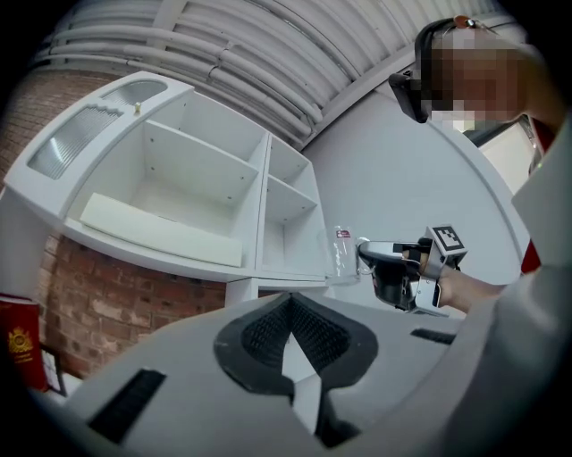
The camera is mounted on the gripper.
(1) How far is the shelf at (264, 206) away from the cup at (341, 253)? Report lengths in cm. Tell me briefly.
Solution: It comes to 24.2cm.
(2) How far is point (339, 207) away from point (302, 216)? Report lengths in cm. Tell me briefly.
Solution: It comes to 41.8cm.
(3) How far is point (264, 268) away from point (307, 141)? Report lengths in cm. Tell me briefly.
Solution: It comes to 134.5cm.
